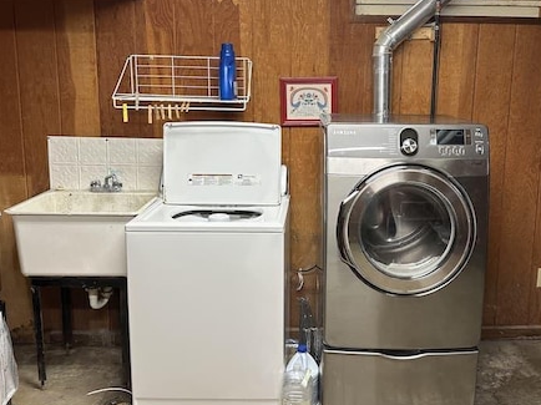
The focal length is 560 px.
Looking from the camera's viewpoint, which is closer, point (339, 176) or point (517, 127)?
point (339, 176)

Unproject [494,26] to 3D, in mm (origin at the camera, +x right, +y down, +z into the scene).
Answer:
(1102, -866, 2660)

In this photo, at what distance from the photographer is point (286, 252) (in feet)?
7.82

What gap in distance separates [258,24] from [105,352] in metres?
1.80

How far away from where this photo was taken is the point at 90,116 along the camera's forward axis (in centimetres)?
278

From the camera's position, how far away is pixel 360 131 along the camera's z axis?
2.03m

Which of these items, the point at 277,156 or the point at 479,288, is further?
the point at 277,156

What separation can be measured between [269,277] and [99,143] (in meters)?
1.18

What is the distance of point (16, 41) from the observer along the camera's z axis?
271cm

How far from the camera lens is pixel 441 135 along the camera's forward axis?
2019 mm

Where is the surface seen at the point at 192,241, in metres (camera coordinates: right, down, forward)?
(-0.29, 0.14, 2.15)

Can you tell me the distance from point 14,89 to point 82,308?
113 centimetres

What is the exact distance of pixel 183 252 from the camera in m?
2.16

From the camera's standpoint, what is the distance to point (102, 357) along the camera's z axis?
9.48 ft

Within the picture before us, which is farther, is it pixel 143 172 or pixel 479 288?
pixel 143 172

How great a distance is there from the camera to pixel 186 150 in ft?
8.61

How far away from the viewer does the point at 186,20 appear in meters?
2.67

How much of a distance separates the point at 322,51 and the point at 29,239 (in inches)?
60.8

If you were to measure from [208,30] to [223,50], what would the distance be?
0.69ft

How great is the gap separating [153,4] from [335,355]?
1.79m

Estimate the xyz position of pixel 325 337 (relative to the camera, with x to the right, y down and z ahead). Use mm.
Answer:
(218, 523, 2212)
